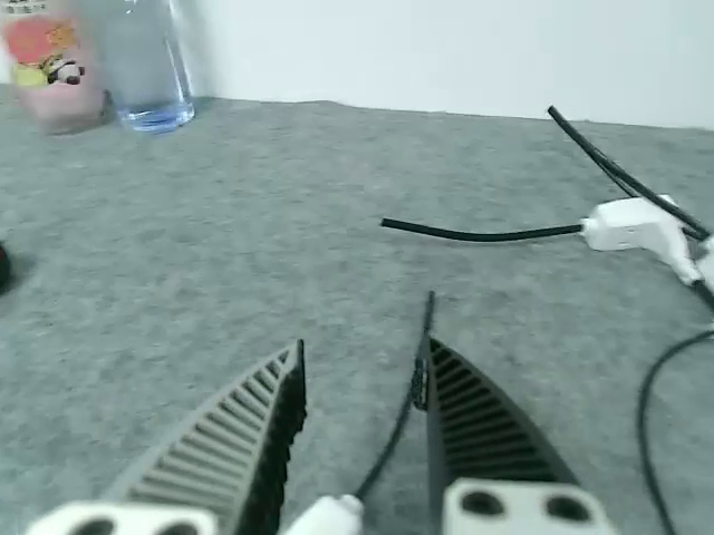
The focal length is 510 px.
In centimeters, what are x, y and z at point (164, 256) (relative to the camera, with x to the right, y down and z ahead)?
(-12.1, -0.6, 33.5)

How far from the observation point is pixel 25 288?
0.317 metres

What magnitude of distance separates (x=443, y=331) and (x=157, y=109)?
13.57 inches

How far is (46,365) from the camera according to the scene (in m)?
0.274

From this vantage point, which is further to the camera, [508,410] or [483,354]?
[483,354]

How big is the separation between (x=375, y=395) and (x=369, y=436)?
0.86 inches

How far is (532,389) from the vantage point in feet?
0.819

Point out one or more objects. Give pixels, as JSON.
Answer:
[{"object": "black cord", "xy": [404, 416]}]

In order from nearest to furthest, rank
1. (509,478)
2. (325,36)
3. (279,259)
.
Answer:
(509,478) < (279,259) < (325,36)

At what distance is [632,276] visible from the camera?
30.1 centimetres

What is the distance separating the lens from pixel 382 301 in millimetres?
296

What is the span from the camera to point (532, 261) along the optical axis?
317 mm

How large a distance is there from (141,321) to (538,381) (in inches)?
8.67

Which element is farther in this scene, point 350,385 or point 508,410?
point 350,385

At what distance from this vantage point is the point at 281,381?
111mm

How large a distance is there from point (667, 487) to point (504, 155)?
10.49 inches

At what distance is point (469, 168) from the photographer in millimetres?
394

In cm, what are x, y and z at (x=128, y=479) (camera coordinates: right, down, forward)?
(-3.6, 3.6, 8.4)
